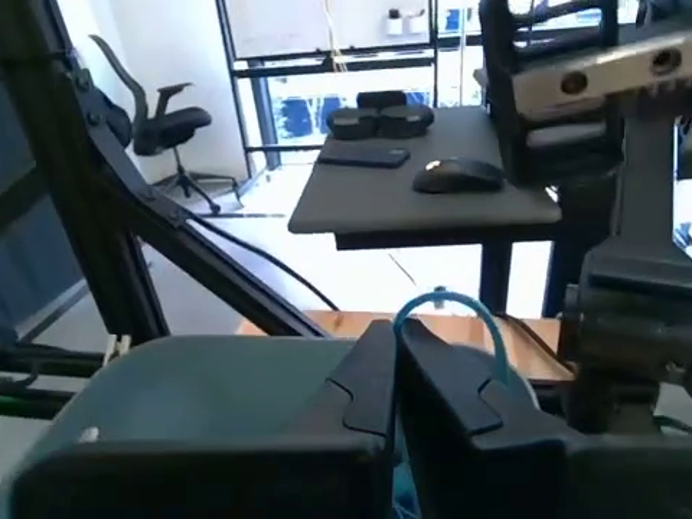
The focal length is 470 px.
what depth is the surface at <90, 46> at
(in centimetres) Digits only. 265.4
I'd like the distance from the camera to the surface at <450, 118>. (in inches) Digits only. 40.2
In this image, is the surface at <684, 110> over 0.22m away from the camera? no
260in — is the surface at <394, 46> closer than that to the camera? yes
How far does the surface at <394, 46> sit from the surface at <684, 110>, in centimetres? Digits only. 292.9
